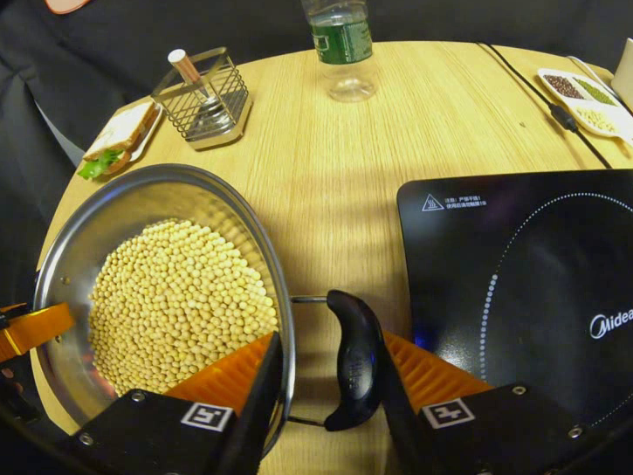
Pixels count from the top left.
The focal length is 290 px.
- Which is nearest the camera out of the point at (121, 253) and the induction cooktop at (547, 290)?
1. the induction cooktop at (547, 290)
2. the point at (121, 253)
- 1
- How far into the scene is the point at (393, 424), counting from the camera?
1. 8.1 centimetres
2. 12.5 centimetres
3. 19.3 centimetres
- 1
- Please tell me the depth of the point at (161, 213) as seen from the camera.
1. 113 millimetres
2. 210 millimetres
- 2
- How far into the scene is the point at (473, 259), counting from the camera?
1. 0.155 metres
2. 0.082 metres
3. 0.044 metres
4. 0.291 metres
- 1
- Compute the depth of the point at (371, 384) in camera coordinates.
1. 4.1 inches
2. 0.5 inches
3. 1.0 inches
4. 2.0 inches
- 1
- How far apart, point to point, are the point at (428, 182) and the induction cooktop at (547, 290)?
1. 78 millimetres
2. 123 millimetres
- 2
